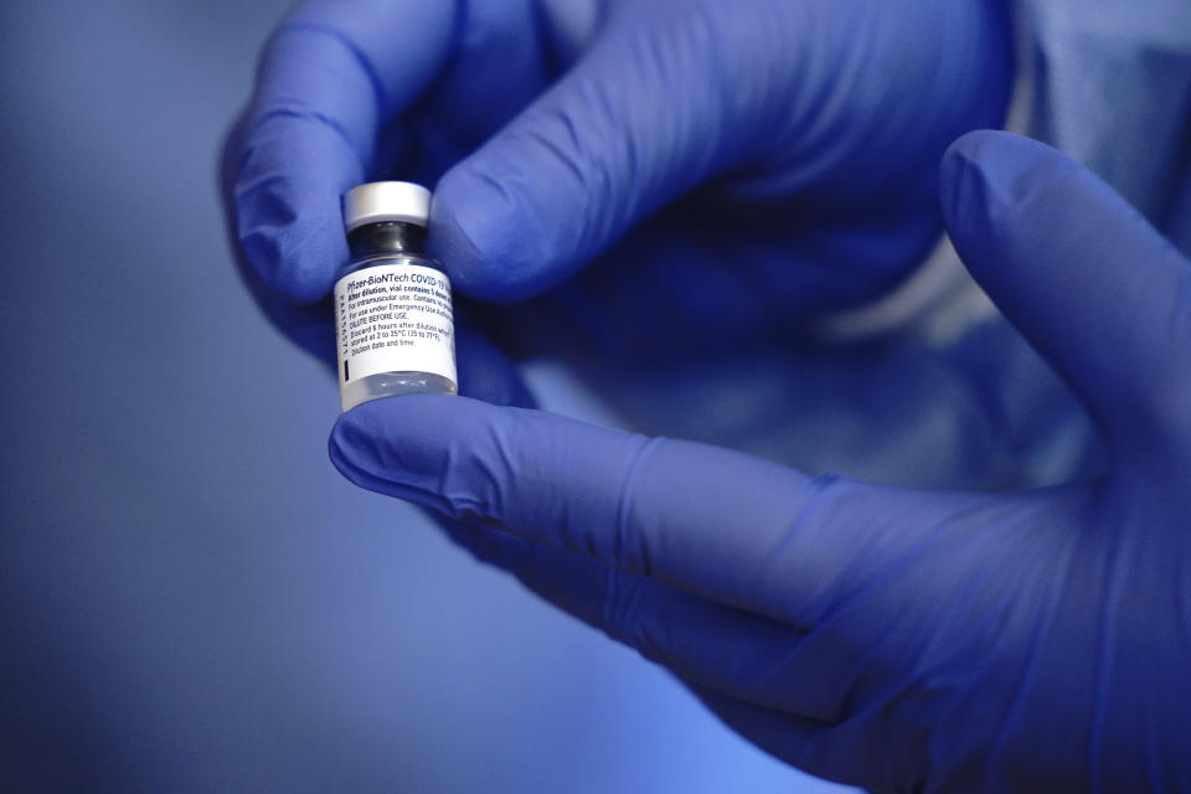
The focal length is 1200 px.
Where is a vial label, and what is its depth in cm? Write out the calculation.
Location: (395, 321)
Edges: (335, 319), (454, 325)
Apparent span = √((454 − 335)² + (325 − 319)²) = 119 px
Physical span ≈ 1.6 cm
Distance = focal length × physical span ÷ apparent span = 1200 × 1.6 ÷ 119 = 16.1 cm
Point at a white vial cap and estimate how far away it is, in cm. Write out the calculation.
Location: (386, 204)
Edges: (344, 207), (429, 201)
Apparent span = √((429 − 344)² + (207 − 201)²) = 85 px
Physical span ≈ 1.3 cm
Distance = focal length × physical span ÷ apparent span = 1200 × 1.3 ÷ 85 = 18.4 cm
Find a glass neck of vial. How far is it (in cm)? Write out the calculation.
Location: (386, 238)
Edges: (347, 242), (424, 236)
Apparent span = √((424 − 347)² + (242 − 236)²) = 77 px
Physical span ≈ 1.1 cm
Distance = focal length × physical span ÷ apparent span = 1200 × 1.1 ÷ 77 = 17.1 cm
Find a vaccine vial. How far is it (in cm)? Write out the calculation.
Location: (392, 299)
Edges: (385, 182), (397, 393)
Apparent span = √((397 − 385)² + (393 − 182)²) = 211 px
Physical span ≈ 2.9 cm
Distance = focal length × physical span ÷ apparent span = 1200 × 2.9 ÷ 211 = 16.5 cm
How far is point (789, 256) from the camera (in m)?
0.229
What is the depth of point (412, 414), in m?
0.167
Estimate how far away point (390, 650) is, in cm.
18.8
